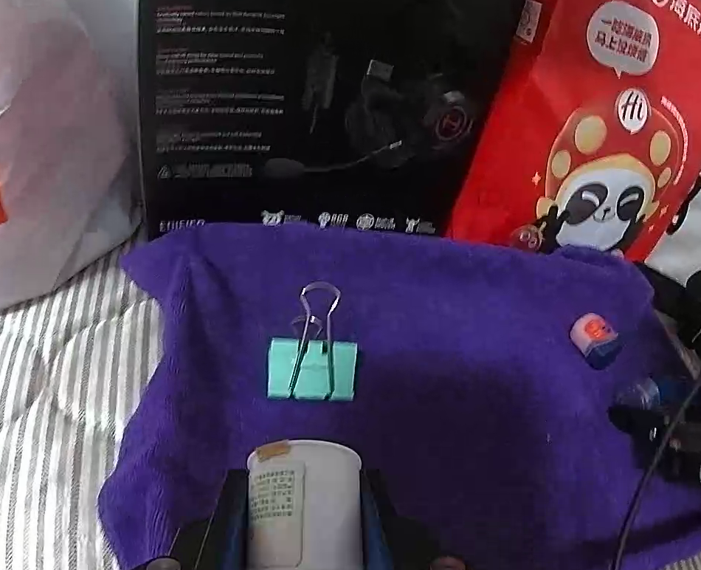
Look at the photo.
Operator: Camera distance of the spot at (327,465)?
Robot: 98 mm
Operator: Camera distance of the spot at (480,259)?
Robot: 281 mm
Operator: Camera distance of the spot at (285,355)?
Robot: 204 mm
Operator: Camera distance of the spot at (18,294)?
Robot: 206 mm
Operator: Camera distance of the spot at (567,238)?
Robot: 326 mm
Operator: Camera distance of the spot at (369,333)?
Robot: 250 mm
